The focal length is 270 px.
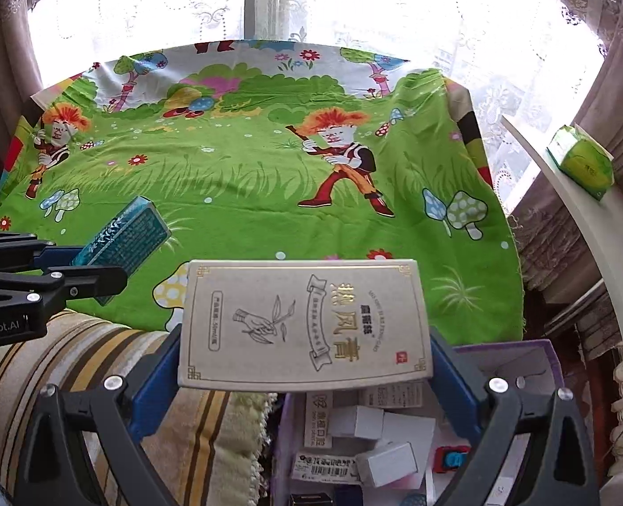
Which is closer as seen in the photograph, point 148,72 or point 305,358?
point 305,358

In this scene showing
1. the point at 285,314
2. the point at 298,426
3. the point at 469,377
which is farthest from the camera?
the point at 298,426

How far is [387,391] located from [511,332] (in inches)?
6.16

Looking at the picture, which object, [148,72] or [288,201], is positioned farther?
[148,72]

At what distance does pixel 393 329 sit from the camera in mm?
96

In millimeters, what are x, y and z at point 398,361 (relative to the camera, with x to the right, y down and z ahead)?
(32, 39, 90)

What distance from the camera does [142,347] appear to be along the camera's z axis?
156mm

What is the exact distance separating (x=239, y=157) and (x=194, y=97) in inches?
10.25

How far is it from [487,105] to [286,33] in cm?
52.9

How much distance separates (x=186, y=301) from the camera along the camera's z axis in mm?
95

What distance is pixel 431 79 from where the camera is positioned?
14.95 inches

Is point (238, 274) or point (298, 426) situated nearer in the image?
point (238, 274)

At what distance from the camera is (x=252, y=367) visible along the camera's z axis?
0.086m

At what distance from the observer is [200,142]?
1.318 ft

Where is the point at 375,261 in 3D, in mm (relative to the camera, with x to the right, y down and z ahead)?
(26, 4, 109)

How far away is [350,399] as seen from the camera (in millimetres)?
275

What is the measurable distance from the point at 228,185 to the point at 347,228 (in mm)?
162

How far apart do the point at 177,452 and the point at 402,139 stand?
423 millimetres

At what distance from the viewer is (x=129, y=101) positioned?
459mm

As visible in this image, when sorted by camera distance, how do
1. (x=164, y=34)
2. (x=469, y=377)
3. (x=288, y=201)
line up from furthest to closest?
(x=164, y=34) > (x=288, y=201) > (x=469, y=377)

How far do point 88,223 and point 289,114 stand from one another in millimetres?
385

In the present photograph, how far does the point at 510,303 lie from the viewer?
0.251 metres

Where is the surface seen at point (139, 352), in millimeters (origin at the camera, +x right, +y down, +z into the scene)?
(-116, 68, 150)
